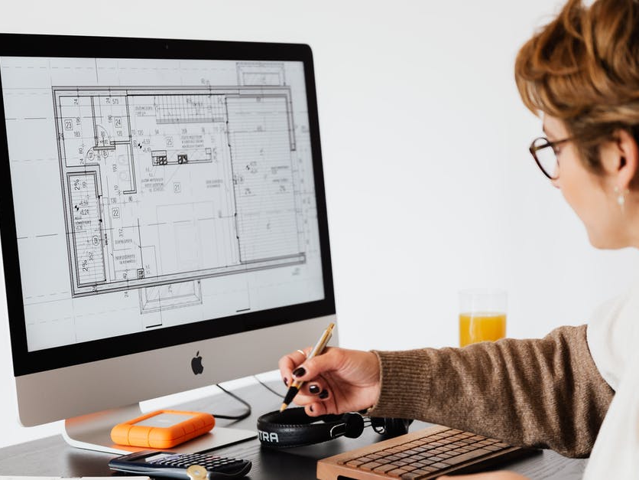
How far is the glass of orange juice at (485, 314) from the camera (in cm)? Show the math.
Edge pixels: (482, 289), (482, 342)
Physical span ≈ 9.9 cm
Span in the image = 342 - 289 = 53 px
Focal length ≈ 900 px
Distance = focal length × physical span / span in the image = 900 × 9.9 / 53 = 168.1 cm
